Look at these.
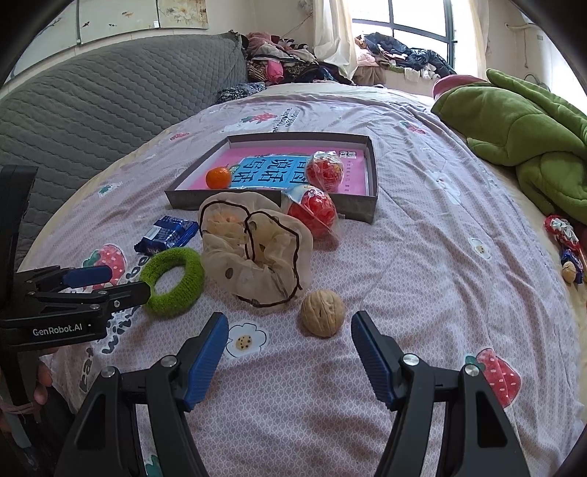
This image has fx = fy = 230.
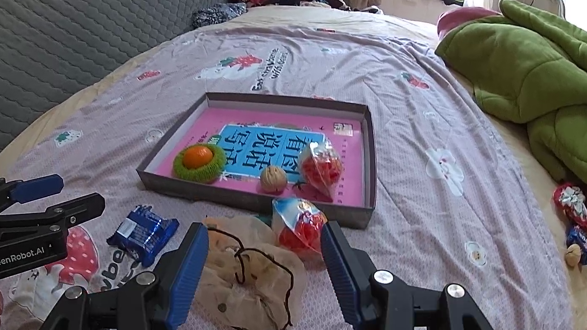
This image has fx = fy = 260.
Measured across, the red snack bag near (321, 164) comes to 4.6 centimetres.
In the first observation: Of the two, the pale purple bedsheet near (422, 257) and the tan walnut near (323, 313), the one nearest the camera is the tan walnut.
